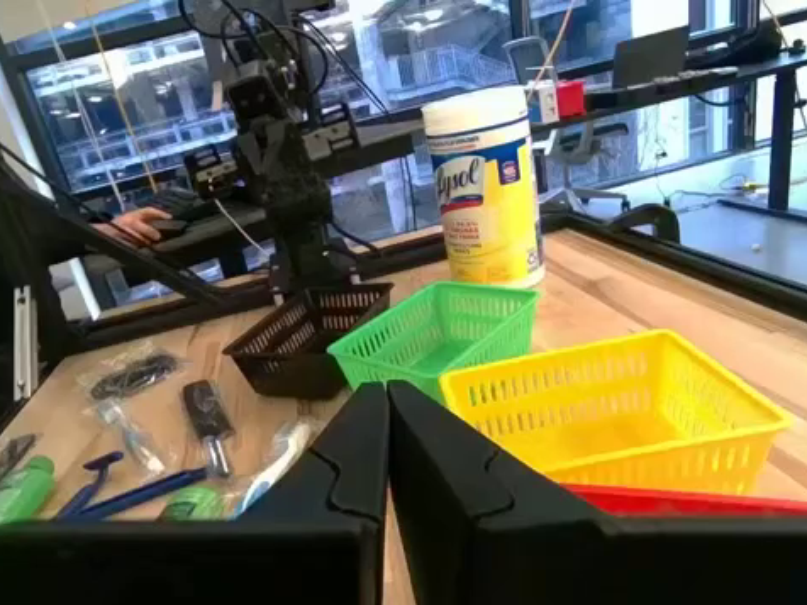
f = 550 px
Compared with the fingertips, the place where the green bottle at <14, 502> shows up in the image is lower.
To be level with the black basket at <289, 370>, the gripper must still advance 33.0 cm.
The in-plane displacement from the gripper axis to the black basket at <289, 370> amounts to 5.5 cm left and 16.3 cm down.
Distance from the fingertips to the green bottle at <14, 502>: 40.4 cm.
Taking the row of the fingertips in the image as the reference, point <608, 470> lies below it.
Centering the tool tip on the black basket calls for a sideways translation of 5.5 cm left.
